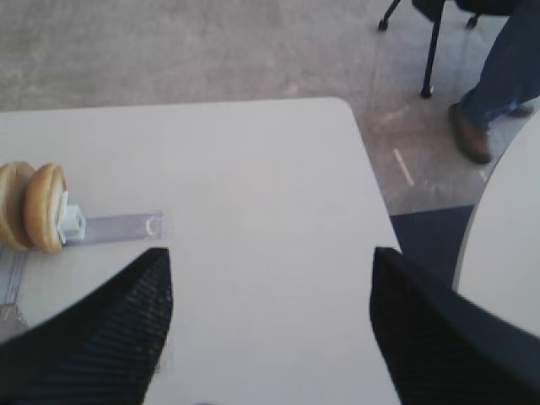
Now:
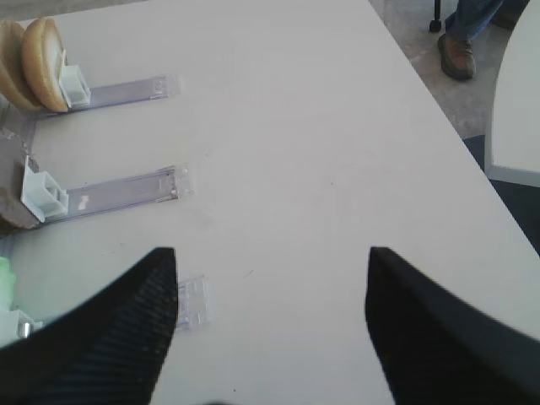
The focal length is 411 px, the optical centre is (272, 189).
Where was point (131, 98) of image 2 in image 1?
[125, 235]
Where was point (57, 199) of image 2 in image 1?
hidden
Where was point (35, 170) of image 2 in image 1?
hidden
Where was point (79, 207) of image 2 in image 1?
hidden
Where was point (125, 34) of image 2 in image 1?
[125, 150]
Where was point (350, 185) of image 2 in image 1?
[323, 372]
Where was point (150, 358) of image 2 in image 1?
on the gripper
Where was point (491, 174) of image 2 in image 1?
hidden
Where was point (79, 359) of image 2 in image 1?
on the gripper
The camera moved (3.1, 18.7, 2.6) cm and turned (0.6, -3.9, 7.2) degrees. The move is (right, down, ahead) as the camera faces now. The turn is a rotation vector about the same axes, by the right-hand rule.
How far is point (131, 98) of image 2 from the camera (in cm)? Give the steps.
In image 1: (125, 235)
Lens distortion: small
Corrected for the turn = (125, 235) rotated by (-0.6, 3.9, -7.2) degrees = (163, 254)
Disparity in y = 254 - 98 = 156 px
Pixels from centre = 254 - 189 = 65 px
Depth = (focal length * move down - pixels from centre * move ahead) / disparity = (411 * 18.7 - 65 * 2.6) / 156 = (7685.7 - 169) / 156 = 7516.7 / 156 = 48.2 cm
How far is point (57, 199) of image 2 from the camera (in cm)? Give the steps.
In image 1: hidden, so can't triangulate
Depth by eye ~ 37.7 cm
